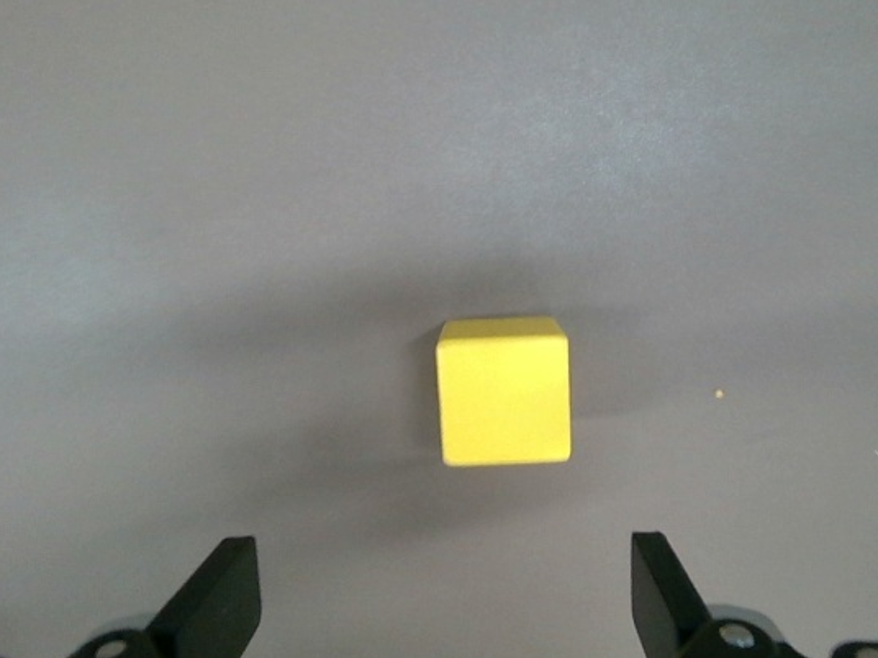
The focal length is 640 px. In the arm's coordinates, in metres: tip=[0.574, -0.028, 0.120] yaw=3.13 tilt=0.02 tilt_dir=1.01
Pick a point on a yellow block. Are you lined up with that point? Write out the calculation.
Yellow block: at (502, 392)
Going straight down, the gripper lands at: (460, 437)
Error right in the image ≈ 0.016 m
Error up in the image ≈ 0.019 m
Image right, in the arm's axes = (cos(yaw), sin(yaw)) = (cos(3.13), sin(3.13)) = (-1.000, 0.012)
Image up, in the arm's axes = (-sin(yaw), cos(yaw)) = (-0.012, -1.000)
Move = error right × image right + error up × image up = 0.016 × (-1.000, 0.012) + 0.019 × (-0.012, -1.000) = (-0.016, -0.019) m
New position = tip + move = (0.574, -0.028) + (-0.016, -0.019) = (0.558, -0.047) m
Distance to move = √((-0.016)² + (-0.019)²) = 0.025 m
Lined up (within 0.02 m)? 0.025 ≥ 0.02, so no
